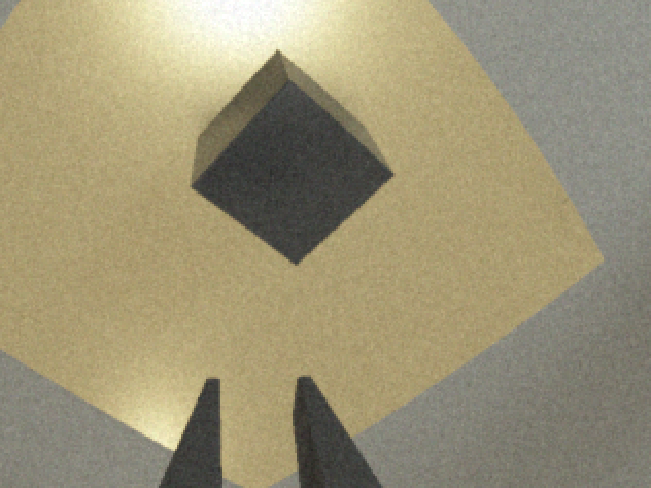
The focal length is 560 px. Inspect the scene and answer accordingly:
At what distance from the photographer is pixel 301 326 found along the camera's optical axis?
25.6cm

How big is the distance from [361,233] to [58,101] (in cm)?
13.1

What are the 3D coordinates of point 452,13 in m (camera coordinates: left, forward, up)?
(-0.049, 0.192, 0.084)

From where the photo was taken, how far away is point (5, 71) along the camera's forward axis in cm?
17.4

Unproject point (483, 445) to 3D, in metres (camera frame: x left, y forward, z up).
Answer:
(-0.103, 0.329, -0.123)

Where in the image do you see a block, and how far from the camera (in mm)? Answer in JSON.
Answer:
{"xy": [287, 159], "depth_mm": 164}

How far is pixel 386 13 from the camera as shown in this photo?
188 mm

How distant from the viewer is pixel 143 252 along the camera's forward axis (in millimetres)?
224

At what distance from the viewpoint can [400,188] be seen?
225mm

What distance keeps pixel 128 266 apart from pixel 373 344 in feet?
0.40

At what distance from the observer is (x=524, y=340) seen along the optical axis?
0.930 ft

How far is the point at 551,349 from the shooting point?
0.952ft

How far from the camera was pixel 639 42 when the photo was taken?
204 millimetres
